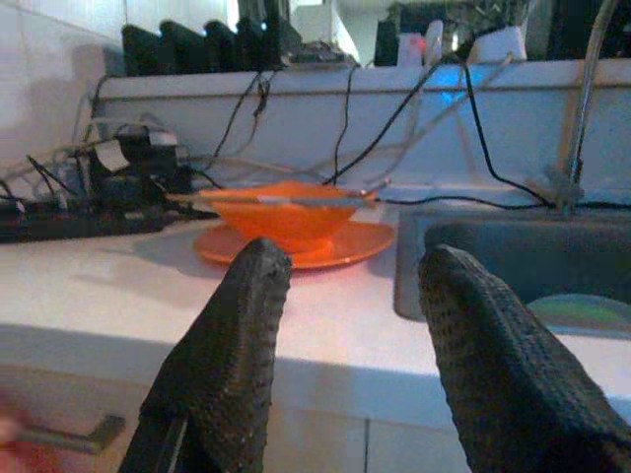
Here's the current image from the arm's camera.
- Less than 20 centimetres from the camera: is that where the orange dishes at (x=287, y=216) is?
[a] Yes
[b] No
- b
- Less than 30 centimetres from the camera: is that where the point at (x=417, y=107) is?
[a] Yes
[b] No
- b
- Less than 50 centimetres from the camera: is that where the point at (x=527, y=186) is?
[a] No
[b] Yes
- a
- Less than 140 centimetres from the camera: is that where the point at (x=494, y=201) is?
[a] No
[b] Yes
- b
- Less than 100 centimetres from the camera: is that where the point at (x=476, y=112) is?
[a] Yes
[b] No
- a
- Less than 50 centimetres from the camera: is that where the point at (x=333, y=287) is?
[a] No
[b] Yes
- b
